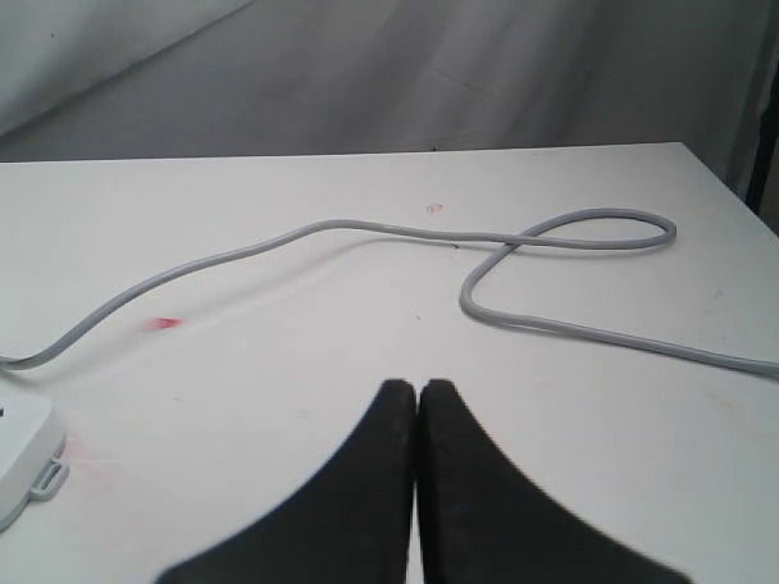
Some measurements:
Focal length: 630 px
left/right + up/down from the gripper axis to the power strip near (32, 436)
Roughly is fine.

0.18 metres left / 0.10 metres down

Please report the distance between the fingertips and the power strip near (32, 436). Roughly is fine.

about 0.25 metres

